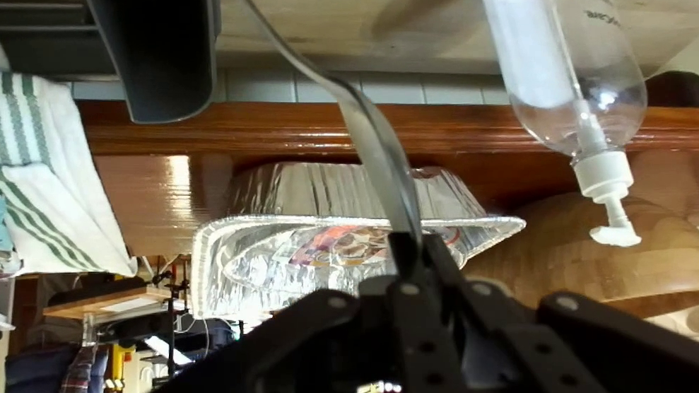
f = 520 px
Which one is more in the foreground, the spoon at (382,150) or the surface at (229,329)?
the spoon at (382,150)
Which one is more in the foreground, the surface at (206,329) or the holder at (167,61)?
the holder at (167,61)
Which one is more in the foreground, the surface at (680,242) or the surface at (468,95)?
the surface at (680,242)
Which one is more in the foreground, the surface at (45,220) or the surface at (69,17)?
the surface at (69,17)
